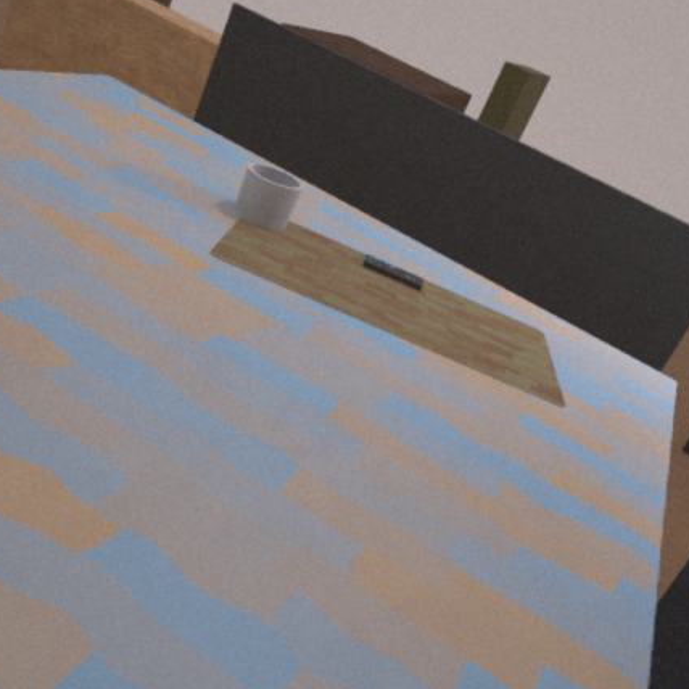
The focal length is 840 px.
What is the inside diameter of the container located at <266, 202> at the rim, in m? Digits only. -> 0.062
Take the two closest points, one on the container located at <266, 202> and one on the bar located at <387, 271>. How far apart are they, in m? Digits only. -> 0.104
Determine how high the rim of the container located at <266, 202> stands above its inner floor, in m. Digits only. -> 0.050
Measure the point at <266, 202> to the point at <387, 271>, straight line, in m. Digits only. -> 0.167
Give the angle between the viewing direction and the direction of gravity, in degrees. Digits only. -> 67
